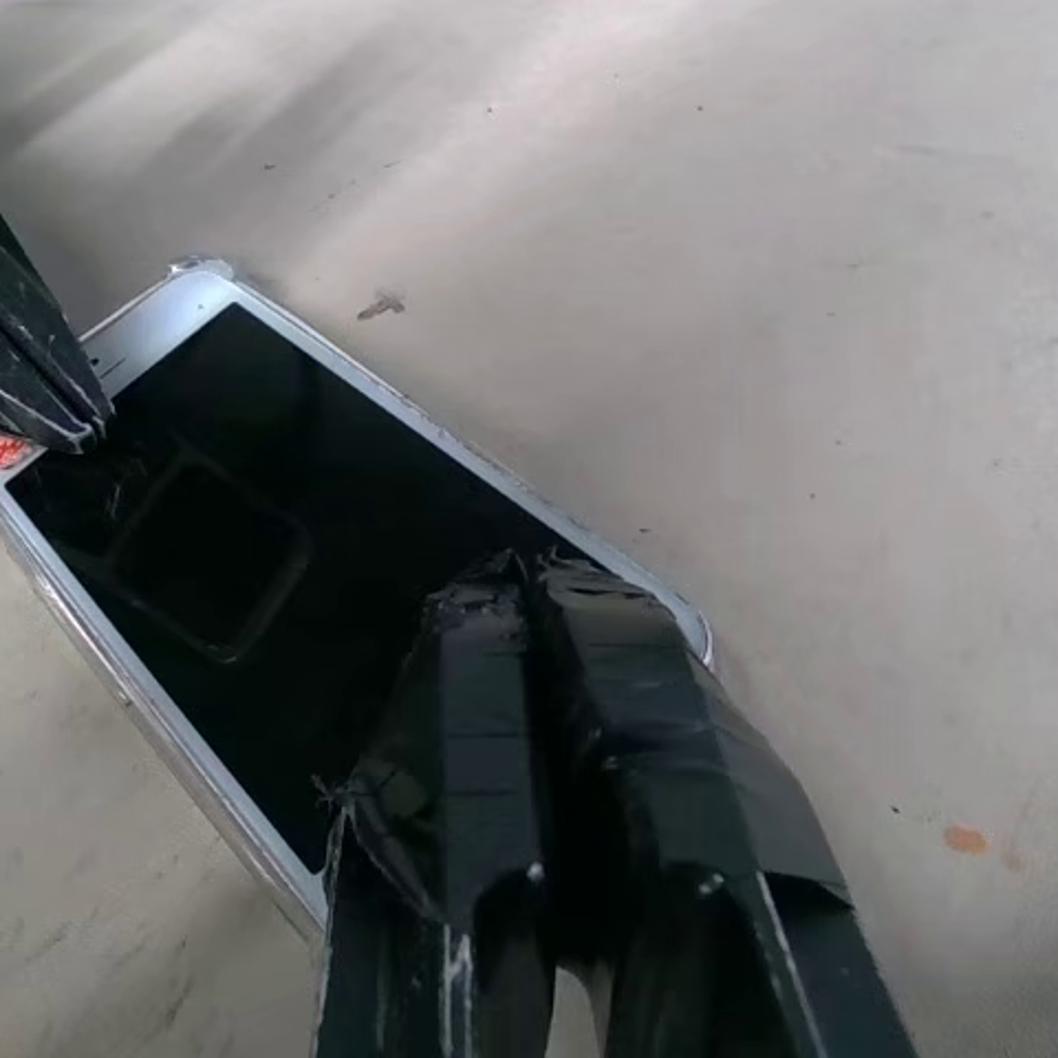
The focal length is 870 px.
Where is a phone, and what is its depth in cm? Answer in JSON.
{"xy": [243, 552], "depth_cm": 12.5}
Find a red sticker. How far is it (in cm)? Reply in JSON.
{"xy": [3, 452], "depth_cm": 13.9}
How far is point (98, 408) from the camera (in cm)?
13.1
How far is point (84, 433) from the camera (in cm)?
13.0
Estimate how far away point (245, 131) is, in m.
0.184
